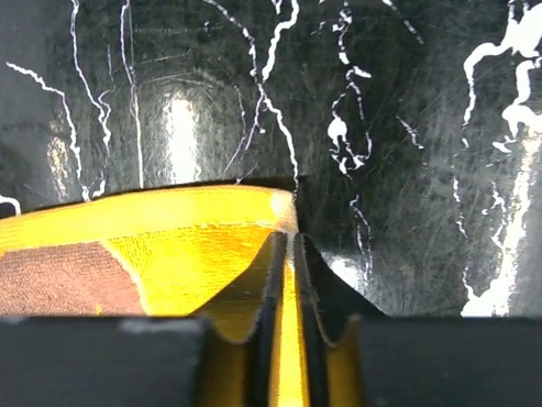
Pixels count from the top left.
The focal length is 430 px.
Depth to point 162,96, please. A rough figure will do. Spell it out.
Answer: fourteen centimetres
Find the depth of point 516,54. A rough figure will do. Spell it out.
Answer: twelve centimetres
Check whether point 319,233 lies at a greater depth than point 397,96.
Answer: yes
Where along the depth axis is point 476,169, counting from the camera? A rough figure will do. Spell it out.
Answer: fourteen centimetres
